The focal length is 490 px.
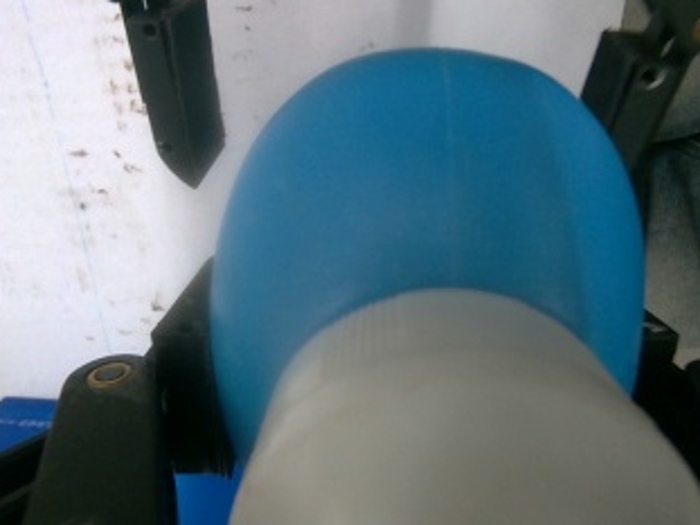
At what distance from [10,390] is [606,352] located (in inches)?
15.97

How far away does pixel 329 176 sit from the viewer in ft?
0.255

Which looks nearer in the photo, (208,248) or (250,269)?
(250,269)

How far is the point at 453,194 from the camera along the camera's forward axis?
0.075 metres

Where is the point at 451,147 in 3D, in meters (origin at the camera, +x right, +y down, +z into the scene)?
(0.016, -0.018, 0.076)

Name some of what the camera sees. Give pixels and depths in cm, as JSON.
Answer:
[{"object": "pale grey cap", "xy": [473, 435], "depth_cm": 5.1}]

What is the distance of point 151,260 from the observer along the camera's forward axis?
0.301 m

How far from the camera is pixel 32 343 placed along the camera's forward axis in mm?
332

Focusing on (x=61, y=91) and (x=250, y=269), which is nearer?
(x=250, y=269)

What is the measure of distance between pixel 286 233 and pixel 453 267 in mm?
27

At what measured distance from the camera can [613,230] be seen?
7.7cm

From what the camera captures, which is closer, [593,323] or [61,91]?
[593,323]

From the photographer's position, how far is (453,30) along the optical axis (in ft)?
0.795

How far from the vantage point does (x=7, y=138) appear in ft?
0.910

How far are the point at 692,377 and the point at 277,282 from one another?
6.9cm

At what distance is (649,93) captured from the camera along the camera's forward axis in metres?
0.106

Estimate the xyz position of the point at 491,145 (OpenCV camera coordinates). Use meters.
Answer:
(0.022, -0.018, 0.076)

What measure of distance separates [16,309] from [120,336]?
0.072 meters
